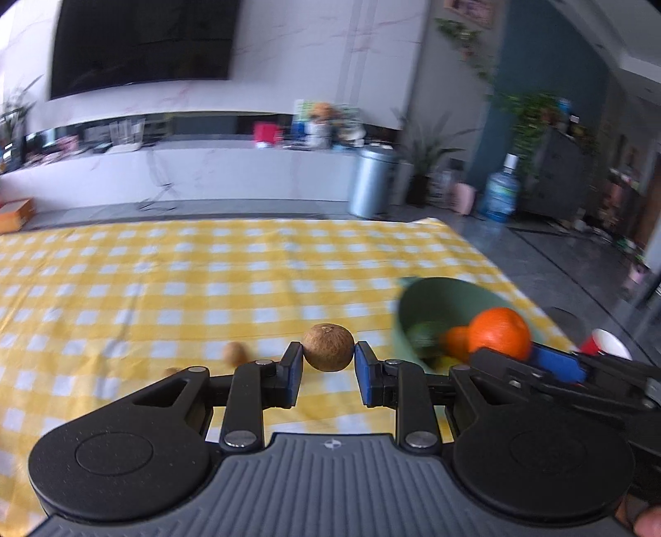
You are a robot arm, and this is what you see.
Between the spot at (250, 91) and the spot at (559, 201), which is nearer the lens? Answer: the spot at (250, 91)
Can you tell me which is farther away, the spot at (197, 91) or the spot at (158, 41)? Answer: the spot at (197, 91)
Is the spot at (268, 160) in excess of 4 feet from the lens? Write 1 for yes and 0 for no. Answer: 1
